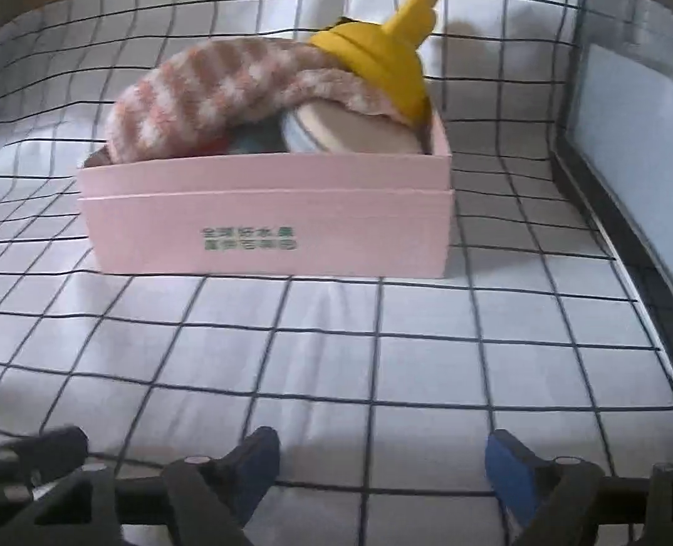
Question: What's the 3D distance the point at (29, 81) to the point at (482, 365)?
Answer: 21.9 in.

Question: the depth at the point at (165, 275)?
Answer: 9.9 in.

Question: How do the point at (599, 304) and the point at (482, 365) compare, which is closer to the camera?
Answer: The point at (482, 365).

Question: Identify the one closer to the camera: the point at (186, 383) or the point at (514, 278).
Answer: The point at (186, 383).

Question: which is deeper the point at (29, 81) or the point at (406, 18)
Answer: The point at (29, 81).

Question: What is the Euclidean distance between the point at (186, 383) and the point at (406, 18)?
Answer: 10.2 in.

